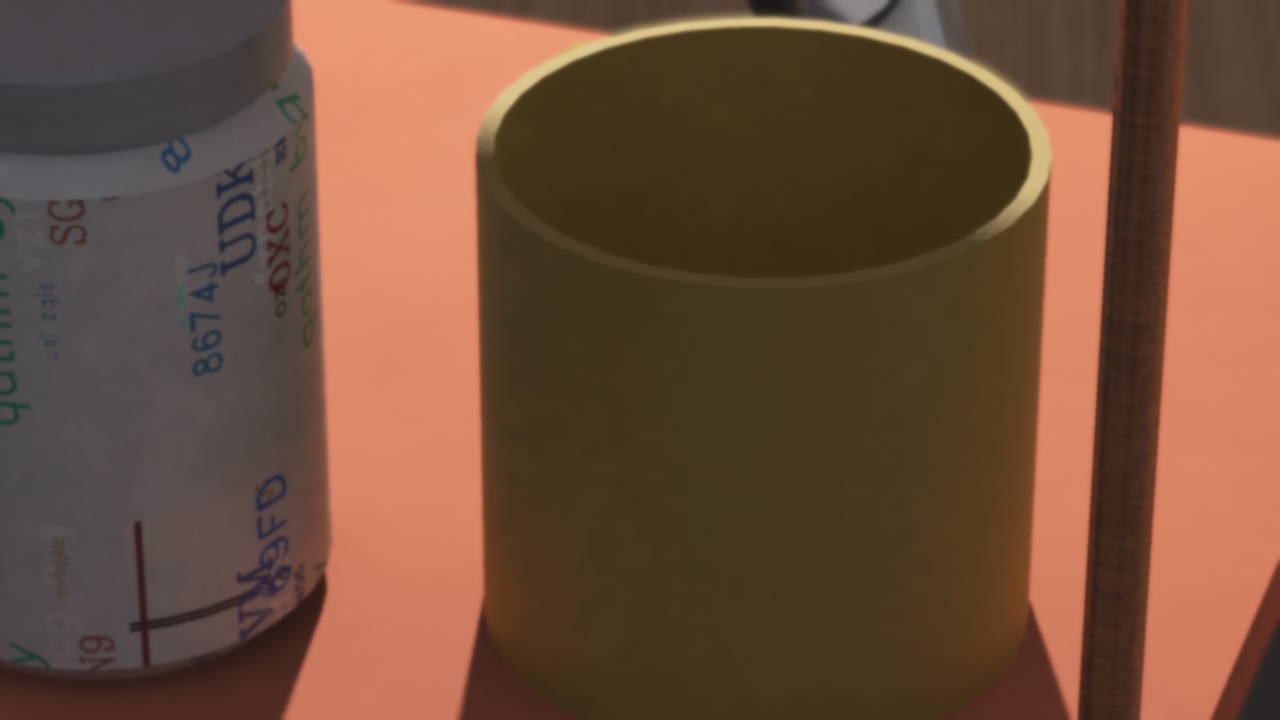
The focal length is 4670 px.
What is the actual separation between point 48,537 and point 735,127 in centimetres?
13.6

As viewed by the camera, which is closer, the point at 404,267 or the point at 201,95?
the point at 201,95

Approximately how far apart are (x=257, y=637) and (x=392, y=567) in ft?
0.099

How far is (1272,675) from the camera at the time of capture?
4.371 feet

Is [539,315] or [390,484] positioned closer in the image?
[539,315]

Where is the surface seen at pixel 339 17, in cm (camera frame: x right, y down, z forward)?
(-6.2, -7.1, 97.1)

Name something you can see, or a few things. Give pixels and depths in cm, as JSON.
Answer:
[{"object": "mug", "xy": [759, 412], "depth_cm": 71.1}]

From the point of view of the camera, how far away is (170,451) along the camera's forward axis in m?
0.736

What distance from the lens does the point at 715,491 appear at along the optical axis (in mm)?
719

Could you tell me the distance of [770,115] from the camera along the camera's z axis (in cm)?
78.4

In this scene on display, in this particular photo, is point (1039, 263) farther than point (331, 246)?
No

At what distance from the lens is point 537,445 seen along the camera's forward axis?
0.734 m

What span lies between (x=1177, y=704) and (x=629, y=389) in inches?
4.34

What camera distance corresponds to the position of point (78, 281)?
2.352 ft

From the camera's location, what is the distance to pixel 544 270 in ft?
2.348

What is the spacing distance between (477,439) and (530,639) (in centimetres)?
7.9

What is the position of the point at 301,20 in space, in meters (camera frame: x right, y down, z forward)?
(-0.070, -0.070, 0.970)

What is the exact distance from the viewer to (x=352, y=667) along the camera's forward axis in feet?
2.509
